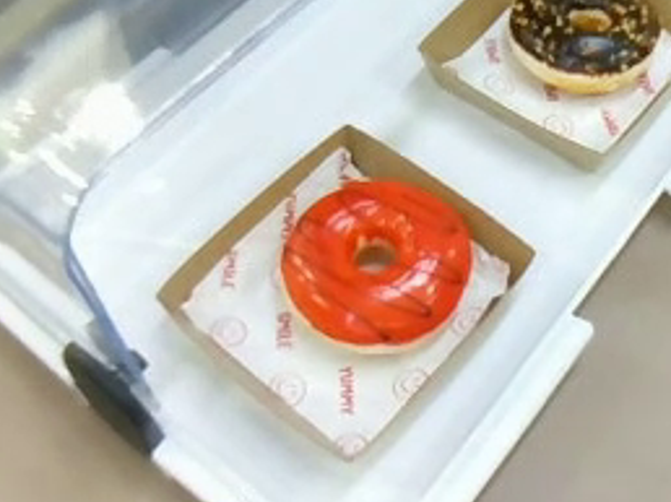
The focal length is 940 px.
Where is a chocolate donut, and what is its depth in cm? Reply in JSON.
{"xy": [581, 29], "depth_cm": 56.3}
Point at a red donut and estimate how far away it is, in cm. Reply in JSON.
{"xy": [378, 258], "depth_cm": 46.7}
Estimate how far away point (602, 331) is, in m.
0.490
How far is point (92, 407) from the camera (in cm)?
45.3
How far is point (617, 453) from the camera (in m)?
0.456
